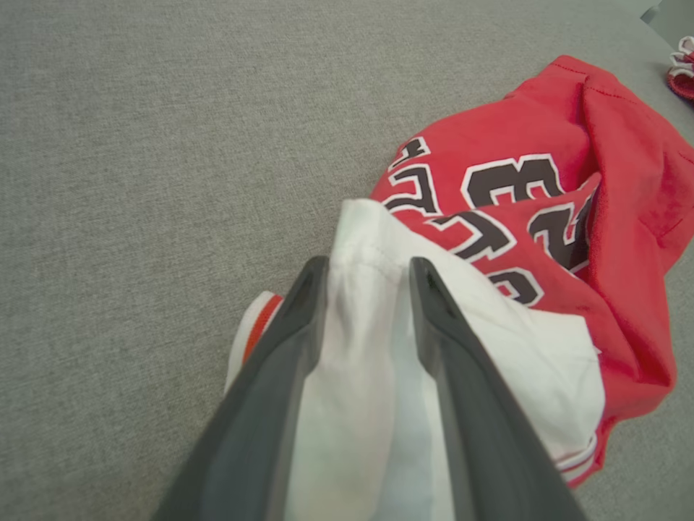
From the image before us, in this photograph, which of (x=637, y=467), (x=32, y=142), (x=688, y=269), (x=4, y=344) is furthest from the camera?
(x=688, y=269)

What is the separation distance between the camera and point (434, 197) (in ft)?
0.453

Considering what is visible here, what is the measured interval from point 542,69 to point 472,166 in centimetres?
21.1

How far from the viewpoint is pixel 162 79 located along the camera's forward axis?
0.606ft

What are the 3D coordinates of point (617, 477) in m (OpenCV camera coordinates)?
(0.136, 0.109, 0.170)

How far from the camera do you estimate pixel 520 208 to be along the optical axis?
0.138 metres

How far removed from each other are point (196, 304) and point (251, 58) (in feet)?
0.504

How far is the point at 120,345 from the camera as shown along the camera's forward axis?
13.1 cm

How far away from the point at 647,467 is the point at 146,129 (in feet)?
1.018

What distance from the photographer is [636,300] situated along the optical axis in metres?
0.158

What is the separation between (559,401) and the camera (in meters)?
0.122

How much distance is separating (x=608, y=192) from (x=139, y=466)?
0.232 meters

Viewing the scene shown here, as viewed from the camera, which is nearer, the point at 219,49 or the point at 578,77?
the point at 219,49

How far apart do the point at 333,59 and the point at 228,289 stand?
16.7 cm

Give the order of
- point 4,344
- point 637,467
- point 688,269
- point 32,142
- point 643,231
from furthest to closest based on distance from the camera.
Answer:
point 688,269 → point 643,231 → point 637,467 → point 32,142 → point 4,344

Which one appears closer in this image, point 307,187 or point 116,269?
point 116,269

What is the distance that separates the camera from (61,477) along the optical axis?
11.4 cm

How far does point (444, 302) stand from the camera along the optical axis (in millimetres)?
86

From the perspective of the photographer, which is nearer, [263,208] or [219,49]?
[263,208]

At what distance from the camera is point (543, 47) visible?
308mm

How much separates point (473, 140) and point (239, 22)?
17.1cm

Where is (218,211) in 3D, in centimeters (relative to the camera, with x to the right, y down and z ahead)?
(-5.8, -2.2, 16.1)

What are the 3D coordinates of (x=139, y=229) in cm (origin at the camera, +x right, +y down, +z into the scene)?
(-8.8, -1.3, 14.9)
